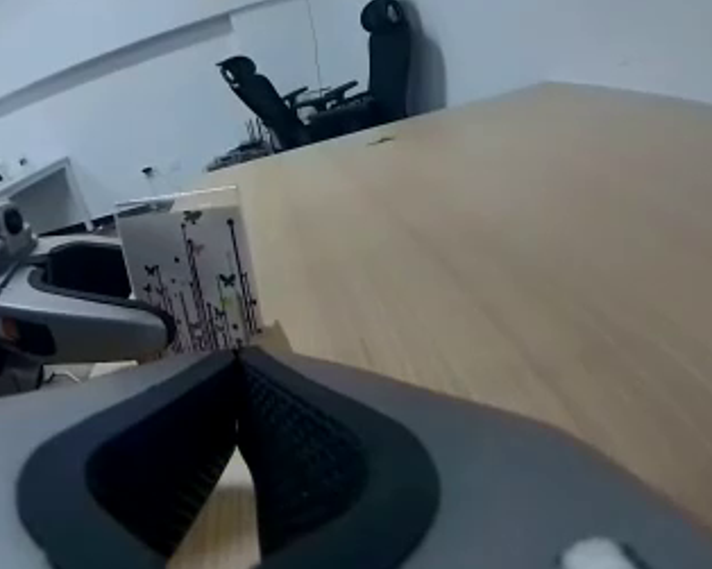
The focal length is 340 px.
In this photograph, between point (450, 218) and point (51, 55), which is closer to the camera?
point (450, 218)

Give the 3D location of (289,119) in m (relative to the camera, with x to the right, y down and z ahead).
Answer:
(-0.342, -0.921, 1.760)

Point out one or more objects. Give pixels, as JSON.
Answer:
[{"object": "stand", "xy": [191, 268]}]

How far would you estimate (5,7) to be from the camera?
1.13 meters

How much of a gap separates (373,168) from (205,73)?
2.37 metres

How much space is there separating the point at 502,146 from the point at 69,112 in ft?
9.97

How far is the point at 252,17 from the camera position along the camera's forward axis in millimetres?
1909

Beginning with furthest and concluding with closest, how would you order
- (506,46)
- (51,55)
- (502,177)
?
(51,55) → (506,46) → (502,177)

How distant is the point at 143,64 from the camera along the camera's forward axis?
187.6cm

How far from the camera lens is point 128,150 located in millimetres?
2223

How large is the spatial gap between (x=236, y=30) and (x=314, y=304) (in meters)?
2.58

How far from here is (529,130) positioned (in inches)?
20.78

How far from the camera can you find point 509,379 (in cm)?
20.4

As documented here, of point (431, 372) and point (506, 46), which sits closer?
point (431, 372)

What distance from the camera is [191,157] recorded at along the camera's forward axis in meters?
2.43

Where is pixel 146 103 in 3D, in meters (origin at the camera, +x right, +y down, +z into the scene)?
(-1.582, -1.371, 2.055)

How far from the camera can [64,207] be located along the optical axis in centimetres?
230.0

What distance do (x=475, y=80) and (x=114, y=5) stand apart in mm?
2506
